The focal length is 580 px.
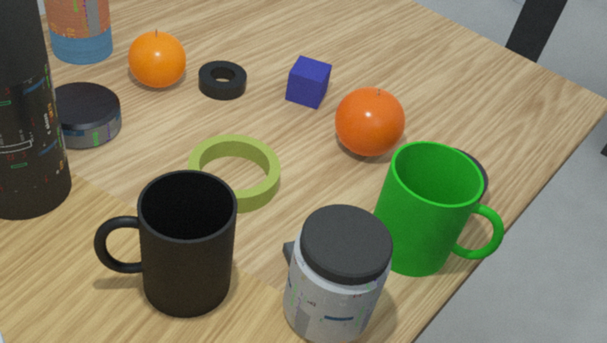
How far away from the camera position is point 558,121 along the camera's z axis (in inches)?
31.80

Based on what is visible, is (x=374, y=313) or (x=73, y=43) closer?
(x=374, y=313)

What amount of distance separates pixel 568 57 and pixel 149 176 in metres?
2.52

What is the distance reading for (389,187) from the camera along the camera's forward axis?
534mm

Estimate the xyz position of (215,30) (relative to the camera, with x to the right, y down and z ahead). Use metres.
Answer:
(-0.130, -0.208, 0.849)

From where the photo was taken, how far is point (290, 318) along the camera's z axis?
50.6cm

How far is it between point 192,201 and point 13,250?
6.91 inches

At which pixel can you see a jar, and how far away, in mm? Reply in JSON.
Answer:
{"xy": [336, 273], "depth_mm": 436}

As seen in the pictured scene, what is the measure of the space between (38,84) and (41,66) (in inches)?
0.60

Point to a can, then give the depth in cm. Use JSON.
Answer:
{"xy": [87, 114], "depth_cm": 62.5}

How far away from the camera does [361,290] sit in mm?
449

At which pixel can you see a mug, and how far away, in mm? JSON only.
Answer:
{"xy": [175, 262], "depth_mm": 450}

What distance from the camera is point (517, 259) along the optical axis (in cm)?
172.0

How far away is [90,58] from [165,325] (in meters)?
0.40

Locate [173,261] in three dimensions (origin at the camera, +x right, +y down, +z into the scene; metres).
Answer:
(-0.101, 0.071, 0.449)

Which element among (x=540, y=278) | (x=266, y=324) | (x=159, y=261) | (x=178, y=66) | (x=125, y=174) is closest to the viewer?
(x=159, y=261)

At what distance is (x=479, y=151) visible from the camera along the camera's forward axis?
2.407 ft

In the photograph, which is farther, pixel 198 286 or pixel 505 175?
pixel 505 175

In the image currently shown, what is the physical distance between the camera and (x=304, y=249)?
450 mm

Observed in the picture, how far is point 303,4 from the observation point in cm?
94.3
